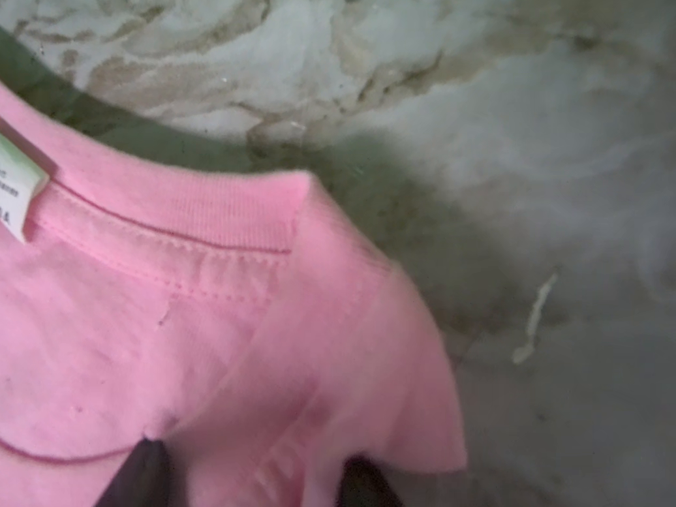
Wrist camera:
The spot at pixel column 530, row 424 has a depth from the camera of 0.098 metres.
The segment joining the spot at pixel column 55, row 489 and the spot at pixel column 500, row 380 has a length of 0.102 metres.
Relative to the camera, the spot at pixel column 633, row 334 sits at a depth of 0.095 metres.
